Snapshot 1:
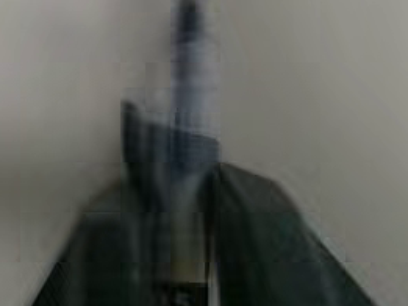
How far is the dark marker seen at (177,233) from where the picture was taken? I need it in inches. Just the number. 3.6
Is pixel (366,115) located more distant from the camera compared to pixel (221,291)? yep
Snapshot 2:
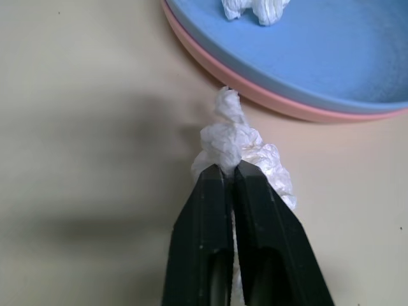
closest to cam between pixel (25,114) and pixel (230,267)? pixel (230,267)
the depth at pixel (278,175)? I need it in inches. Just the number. 4.2
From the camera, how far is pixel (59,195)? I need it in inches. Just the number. 4.4
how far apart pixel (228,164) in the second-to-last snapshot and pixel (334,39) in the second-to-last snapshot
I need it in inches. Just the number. 1.4
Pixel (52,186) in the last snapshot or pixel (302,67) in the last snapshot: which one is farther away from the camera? pixel (302,67) in the last snapshot
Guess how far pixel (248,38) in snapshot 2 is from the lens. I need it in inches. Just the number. 6.1
